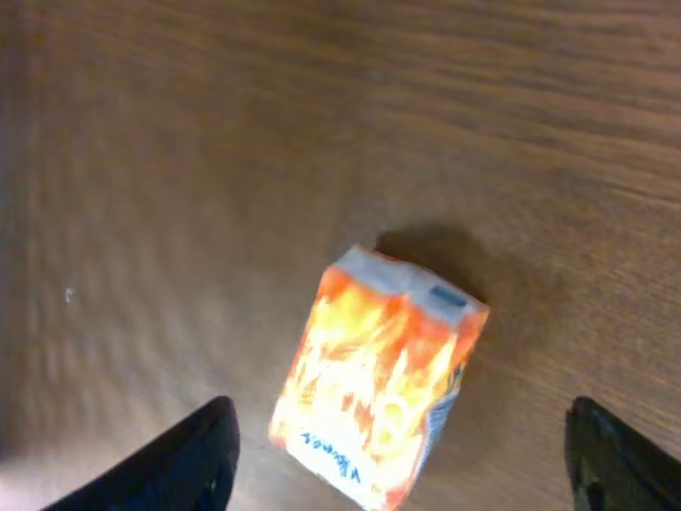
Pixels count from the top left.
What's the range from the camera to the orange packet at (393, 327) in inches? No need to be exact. 5 inches.
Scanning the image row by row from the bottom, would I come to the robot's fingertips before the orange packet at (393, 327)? Yes.
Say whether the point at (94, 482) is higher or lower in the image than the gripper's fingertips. Lower.
